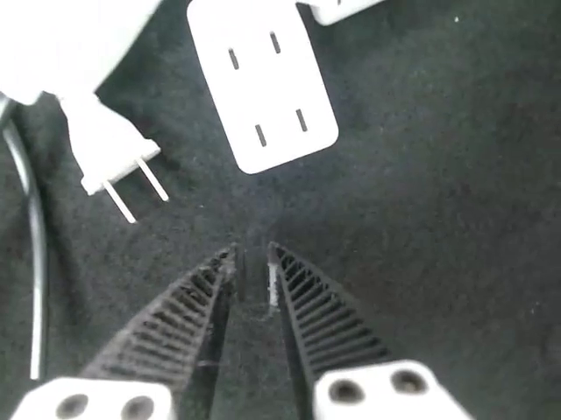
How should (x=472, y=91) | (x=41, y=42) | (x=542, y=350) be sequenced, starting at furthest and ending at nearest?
(x=542, y=350)
(x=472, y=91)
(x=41, y=42)

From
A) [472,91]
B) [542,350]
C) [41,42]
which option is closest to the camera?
[41,42]

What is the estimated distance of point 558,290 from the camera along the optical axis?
14.5 cm

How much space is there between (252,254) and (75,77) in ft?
0.249

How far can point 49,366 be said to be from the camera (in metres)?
0.147

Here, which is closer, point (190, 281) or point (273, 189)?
point (190, 281)

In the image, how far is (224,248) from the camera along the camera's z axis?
13.8 centimetres

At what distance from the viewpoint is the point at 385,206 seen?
13.6cm

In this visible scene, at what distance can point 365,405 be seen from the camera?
7.1 cm

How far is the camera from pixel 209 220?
0.135 metres

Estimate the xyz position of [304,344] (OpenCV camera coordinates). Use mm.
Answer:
(6, 31, 89)

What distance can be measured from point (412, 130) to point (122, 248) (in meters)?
0.105

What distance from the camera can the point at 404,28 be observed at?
0.403 ft

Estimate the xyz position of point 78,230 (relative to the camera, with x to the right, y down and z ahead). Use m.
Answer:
(-0.067, 0.009, 0.135)

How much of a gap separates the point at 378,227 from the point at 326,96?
51 millimetres

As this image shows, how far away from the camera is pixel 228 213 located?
13.5 cm

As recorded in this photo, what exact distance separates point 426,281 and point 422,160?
0.044 m

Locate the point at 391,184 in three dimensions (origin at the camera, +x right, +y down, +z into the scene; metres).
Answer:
(0.039, -0.007, 0.134)

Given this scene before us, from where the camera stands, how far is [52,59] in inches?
4.10

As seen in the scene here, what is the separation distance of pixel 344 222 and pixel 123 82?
8.5cm

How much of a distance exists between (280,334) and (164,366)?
0.069 meters

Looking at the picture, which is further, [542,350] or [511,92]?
[542,350]
